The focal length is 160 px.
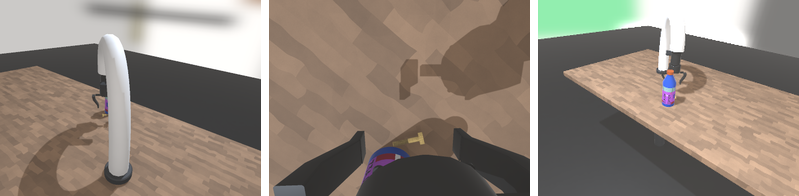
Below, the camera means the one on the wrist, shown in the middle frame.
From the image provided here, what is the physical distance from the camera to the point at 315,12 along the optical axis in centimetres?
17.5

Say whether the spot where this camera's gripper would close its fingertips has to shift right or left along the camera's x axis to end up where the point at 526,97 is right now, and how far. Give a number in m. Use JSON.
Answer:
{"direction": "right", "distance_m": 0.142}

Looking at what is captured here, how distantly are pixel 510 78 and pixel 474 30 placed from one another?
0.069 meters

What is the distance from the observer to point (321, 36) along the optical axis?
181mm

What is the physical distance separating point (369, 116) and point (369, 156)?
0.183 ft

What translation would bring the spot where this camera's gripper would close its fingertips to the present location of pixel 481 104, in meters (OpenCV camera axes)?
(0.090, -0.027, 0.065)

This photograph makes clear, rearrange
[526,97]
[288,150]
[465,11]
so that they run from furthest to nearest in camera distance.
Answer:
[288,150], [526,97], [465,11]

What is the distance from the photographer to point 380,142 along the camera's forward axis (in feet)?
0.690

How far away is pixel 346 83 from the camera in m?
0.193

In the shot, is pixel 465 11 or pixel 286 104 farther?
pixel 286 104

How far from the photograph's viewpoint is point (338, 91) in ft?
0.641

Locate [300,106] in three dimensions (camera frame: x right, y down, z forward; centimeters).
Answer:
(-12.1, 1.1, 20.1)

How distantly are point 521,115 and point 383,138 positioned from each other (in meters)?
0.171

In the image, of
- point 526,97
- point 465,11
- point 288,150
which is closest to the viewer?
point 465,11

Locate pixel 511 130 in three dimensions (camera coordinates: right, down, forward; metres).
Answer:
(0.139, 0.041, 0.203)

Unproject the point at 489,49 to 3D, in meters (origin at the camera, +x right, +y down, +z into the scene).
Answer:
(0.099, -0.054, 0.181)

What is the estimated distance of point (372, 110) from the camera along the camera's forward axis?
0.200m

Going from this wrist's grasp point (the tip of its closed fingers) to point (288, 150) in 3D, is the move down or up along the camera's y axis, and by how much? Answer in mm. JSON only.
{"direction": "down", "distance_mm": 35}

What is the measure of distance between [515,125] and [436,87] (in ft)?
0.364

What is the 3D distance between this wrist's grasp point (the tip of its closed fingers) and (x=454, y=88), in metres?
0.095

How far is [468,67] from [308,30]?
183 millimetres

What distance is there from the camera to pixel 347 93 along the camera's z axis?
19.6 cm

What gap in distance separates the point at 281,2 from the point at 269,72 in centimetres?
7.8

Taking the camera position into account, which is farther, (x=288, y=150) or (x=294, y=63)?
(x=288, y=150)

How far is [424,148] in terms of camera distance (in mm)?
211

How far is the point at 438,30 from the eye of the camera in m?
0.177
